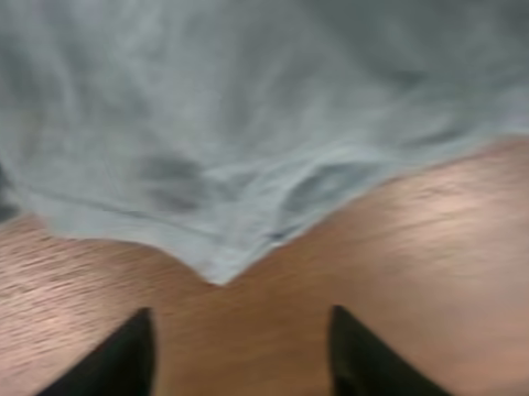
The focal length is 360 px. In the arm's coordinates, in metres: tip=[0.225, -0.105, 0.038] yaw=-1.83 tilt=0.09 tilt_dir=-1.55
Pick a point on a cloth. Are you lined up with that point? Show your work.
Cloth: pixel (189, 121)
Spot straight below the gripper: (232, 231)
Offset right in the image ≈ -0.014 m
Offset up in the image ≈ 0.044 m
Image right, in the arm's axes = (cos(yaw), sin(yaw)) = (cos(-1.83), sin(-1.83)) = (-0.256, -0.967)
Image up, in the arm's axes = (-sin(yaw), cos(yaw)) = (0.967, -0.256)
Move = offset right * image right + offset up * image up = -0.014 * (-0.256, -0.967) + 0.044 * (0.967, -0.256) = (0.046, 0.002) m
Goal = tip + move = (0.225, -0.105) + (0.046, 0.002) = (0.271, -0.103) m
Distance to move = sqrt(0.046^2 + 0.002^2) = 0.046 m
Lined up (within 0.02 m)? 0.046 >= 0.02, so no
